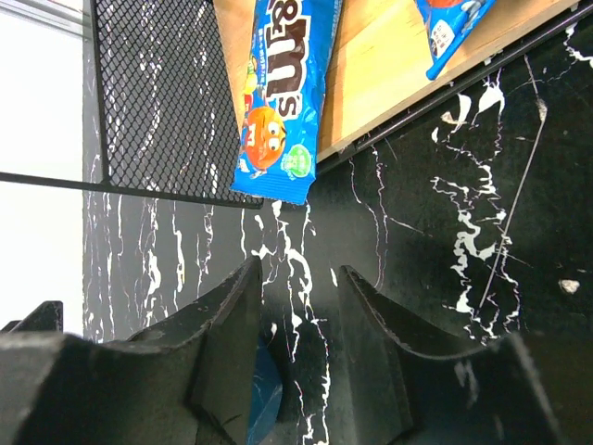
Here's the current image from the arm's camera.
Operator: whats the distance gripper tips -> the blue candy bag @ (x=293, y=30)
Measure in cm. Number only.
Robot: 10.8
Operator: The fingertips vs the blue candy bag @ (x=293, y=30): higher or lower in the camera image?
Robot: lower
